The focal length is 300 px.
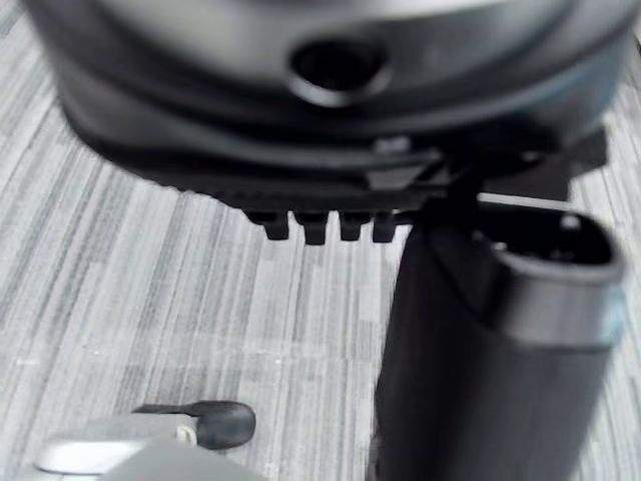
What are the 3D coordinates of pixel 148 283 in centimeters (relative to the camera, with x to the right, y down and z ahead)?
(-32.8, 3.9, 53.0)

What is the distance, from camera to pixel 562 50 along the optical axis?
1.54 inches

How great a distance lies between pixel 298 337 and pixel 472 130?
0.562 m

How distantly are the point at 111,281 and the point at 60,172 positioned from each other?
9.10 inches

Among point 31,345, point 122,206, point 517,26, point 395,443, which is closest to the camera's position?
point 517,26

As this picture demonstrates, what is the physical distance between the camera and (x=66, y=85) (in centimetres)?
4.3

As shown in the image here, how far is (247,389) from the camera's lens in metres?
0.528

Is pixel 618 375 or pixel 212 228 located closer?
pixel 212 228

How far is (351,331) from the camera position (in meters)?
0.602

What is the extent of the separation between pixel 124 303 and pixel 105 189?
0.220 meters

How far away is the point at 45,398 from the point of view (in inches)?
17.66

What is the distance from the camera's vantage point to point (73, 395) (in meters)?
0.460

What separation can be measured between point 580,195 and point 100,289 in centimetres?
123.4

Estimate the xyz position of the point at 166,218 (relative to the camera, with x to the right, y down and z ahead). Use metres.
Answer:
(-0.319, -0.080, 0.568)

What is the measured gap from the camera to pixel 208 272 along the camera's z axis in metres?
0.562

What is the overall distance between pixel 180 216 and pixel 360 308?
39.7cm

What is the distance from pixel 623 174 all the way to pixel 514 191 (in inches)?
53.96

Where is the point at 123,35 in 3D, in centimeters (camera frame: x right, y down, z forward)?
(-2.7, -2.9, 3.7)

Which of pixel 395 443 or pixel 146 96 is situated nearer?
pixel 146 96

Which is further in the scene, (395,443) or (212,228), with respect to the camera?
(212,228)

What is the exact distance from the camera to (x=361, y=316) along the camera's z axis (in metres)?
0.616

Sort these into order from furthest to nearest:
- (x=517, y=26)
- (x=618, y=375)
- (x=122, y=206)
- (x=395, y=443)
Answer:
(x=618, y=375), (x=122, y=206), (x=395, y=443), (x=517, y=26)

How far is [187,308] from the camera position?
1.759 ft
